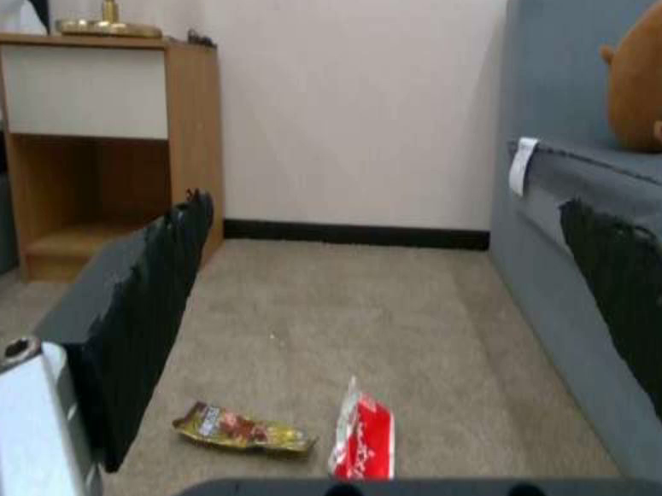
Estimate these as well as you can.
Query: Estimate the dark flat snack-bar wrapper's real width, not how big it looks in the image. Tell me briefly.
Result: Somewhere near 4.7 centimeters.
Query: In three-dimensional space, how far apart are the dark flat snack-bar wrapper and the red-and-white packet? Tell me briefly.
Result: Around 18.3 centimeters, point to point.
